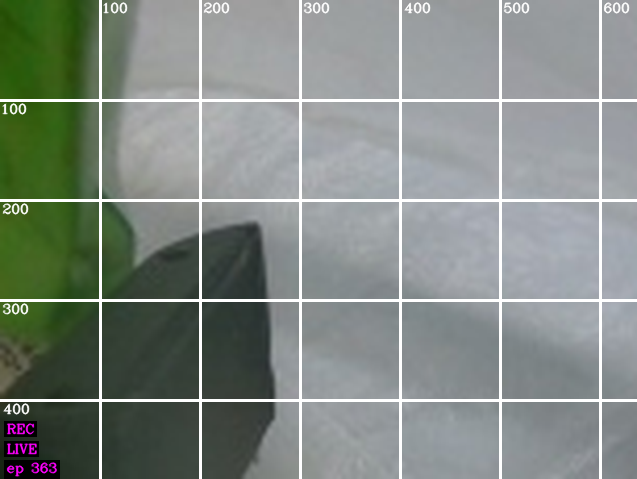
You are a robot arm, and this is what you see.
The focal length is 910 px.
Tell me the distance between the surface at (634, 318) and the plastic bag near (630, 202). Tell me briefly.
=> Looks like 1.1 inches.
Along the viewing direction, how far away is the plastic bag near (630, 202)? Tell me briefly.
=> Depth: 7.1 inches.
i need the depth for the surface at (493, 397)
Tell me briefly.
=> Maybe 6.4 inches.
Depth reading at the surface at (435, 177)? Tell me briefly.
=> Estimated at 7.7 inches.
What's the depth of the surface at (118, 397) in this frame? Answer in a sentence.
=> The depth is 2.9 inches.
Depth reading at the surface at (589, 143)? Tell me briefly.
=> About 7.6 inches.
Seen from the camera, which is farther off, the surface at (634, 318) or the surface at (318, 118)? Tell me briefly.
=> The surface at (318, 118), by depth.
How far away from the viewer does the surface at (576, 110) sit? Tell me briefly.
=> Depth: 7.8 inches.
